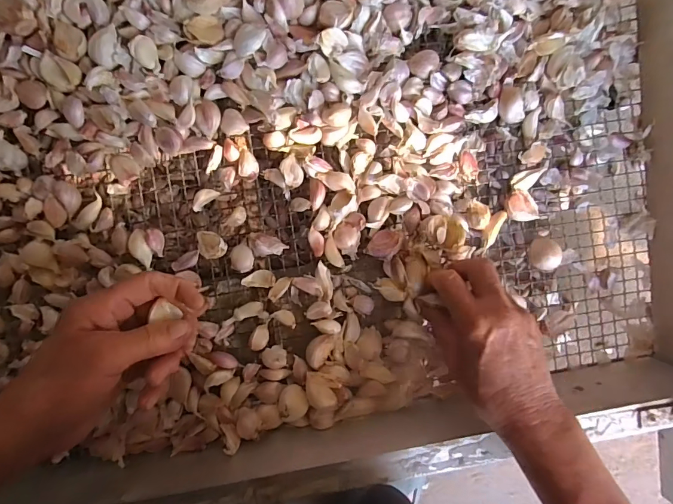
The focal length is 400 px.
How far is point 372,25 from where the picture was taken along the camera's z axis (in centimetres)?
37.3

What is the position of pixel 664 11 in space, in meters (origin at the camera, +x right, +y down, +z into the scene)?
(0.280, -0.206, 0.341)

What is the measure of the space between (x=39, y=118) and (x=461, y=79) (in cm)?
38.7

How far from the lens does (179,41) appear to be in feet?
1.20

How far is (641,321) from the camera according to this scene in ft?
1.31

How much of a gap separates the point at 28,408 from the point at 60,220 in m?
0.19

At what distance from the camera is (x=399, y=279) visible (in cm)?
36.5

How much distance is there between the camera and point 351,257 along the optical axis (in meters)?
0.38

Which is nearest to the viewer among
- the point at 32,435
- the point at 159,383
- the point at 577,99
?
the point at 32,435

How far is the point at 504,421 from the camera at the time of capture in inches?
11.37

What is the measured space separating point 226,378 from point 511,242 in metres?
0.34

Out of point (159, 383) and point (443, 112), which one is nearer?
point (159, 383)

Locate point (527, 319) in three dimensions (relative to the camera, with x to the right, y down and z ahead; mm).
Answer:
(148, 52, 309)

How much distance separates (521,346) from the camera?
0.976 ft

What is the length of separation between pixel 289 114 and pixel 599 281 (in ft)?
1.12

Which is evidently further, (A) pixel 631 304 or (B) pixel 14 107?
(A) pixel 631 304

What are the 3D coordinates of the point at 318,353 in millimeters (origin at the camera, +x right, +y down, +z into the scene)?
(-16, 91, 359)

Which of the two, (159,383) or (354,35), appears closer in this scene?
(159,383)

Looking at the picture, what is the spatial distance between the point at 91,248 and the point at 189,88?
169 mm

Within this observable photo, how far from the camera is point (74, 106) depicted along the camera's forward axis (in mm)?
348

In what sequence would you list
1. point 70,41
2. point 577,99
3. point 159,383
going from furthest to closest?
point 577,99
point 70,41
point 159,383

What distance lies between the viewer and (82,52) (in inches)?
13.54

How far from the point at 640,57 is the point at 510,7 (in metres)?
0.13
